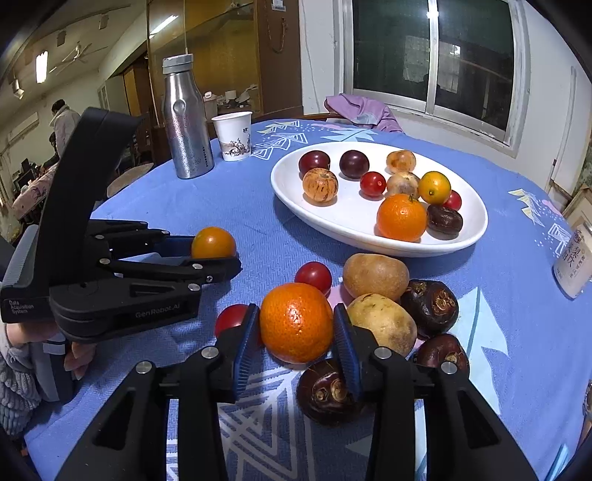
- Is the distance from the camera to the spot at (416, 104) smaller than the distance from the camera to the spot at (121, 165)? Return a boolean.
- true
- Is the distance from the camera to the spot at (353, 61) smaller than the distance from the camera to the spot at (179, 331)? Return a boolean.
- false
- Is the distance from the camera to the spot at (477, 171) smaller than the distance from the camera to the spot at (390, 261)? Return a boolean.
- false
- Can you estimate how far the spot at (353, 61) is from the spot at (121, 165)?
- 211.3 cm
